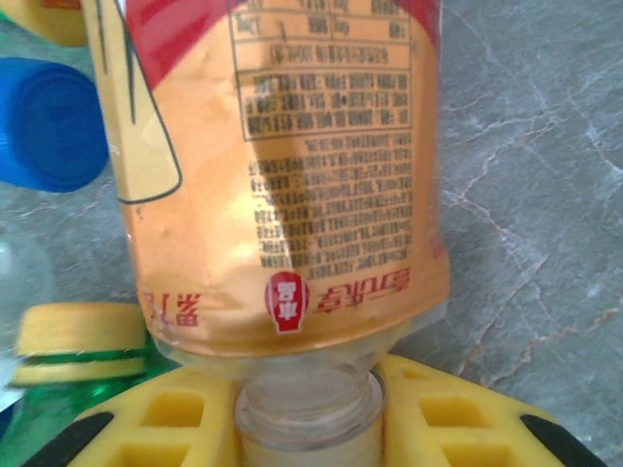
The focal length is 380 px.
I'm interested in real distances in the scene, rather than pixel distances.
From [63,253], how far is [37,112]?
61 mm

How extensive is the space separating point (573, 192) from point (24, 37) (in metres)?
0.185

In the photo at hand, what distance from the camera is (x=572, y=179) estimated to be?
8.9cm

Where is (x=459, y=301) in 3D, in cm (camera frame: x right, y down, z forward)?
(3.6, 1.8, 9.5)

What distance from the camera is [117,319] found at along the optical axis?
0.099 m

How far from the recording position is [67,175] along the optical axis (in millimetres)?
96

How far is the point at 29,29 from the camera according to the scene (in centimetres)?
9.1

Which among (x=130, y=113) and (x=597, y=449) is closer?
(x=130, y=113)

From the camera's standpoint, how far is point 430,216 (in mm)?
61

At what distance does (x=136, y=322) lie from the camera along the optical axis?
10.4cm

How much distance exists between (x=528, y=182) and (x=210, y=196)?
7.8 cm

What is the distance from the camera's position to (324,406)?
0.060m

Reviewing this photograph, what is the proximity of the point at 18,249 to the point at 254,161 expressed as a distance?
0.434 feet

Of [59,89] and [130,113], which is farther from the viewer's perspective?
[59,89]

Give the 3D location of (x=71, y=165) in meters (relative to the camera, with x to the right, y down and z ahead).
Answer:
(-0.063, -0.017, 0.097)

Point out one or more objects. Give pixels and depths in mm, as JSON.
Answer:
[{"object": "blue cap", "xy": [49, 121], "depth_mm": 89}, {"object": "yellow-capped green bottle", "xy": [73, 341], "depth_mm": 96}]

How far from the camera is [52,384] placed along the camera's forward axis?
94 millimetres

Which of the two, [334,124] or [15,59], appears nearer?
[334,124]
